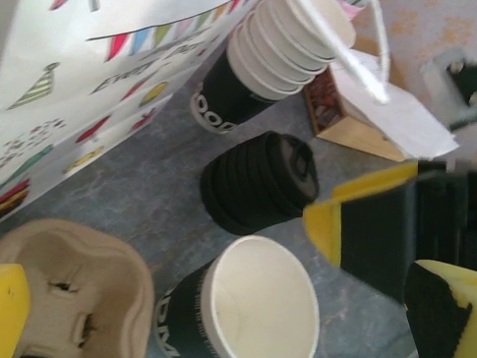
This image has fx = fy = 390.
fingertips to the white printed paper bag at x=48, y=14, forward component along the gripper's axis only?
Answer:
~0.031 m
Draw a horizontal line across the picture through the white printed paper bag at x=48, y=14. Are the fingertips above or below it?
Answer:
below
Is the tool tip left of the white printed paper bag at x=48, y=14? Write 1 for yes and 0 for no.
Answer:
0
